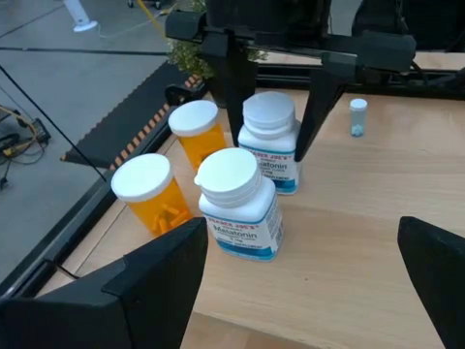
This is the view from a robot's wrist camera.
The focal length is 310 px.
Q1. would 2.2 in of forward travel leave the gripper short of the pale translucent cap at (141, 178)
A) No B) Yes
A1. B)

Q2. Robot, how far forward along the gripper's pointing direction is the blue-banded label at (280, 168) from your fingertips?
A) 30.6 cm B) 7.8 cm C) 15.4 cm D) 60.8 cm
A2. C)

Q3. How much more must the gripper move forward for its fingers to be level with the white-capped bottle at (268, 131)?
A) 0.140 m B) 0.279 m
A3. A)

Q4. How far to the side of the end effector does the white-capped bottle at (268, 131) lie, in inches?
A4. Left 0.5 in

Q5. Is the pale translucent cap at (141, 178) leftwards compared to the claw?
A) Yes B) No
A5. A)

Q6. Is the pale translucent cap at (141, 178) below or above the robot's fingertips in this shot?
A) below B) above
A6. B)

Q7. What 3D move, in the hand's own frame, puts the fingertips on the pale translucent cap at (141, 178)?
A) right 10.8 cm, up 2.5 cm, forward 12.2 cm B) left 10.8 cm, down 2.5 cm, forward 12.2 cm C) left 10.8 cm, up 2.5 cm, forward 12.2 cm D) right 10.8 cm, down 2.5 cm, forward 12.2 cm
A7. B)

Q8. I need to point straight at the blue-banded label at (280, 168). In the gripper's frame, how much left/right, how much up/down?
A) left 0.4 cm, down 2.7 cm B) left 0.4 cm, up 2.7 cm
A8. A)

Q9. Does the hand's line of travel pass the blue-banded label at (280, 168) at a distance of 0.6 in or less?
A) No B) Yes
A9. A)

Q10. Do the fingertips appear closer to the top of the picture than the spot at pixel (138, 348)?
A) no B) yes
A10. B)

